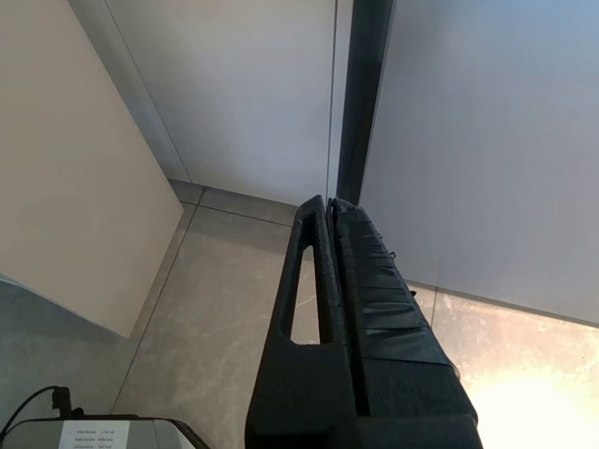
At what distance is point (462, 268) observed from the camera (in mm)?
762

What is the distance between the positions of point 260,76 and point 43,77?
0.26 m

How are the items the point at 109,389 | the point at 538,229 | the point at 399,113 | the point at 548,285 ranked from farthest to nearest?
the point at 109,389, the point at 548,285, the point at 538,229, the point at 399,113

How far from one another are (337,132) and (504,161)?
0.842 ft

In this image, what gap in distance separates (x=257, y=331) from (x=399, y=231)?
38.6 cm

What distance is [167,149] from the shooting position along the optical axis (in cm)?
83.9

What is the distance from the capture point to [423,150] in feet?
1.69

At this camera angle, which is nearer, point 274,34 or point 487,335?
point 274,34

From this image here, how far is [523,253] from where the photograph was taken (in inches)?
25.87

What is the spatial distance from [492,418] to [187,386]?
0.61 metres

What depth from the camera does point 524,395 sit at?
0.85m

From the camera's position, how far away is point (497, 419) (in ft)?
2.71

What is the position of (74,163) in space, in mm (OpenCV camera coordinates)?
(-304, -82, 570)

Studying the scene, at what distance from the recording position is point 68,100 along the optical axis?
532 mm

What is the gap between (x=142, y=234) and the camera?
2.601 feet

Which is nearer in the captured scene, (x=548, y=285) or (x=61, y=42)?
(x=61, y=42)

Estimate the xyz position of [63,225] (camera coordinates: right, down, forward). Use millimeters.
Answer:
(-321, 2, 572)

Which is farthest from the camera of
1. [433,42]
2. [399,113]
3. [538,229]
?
[538,229]

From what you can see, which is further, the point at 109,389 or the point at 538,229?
the point at 109,389

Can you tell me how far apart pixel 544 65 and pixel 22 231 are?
0.58 metres

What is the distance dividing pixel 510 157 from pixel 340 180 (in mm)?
334

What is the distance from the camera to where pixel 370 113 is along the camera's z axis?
494mm

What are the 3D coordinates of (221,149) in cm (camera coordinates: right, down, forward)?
(-14.3, -13.7, 78.2)
